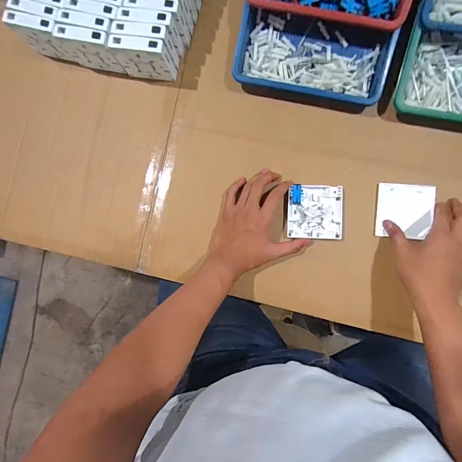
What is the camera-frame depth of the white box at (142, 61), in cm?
52.0
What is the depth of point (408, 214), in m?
0.498
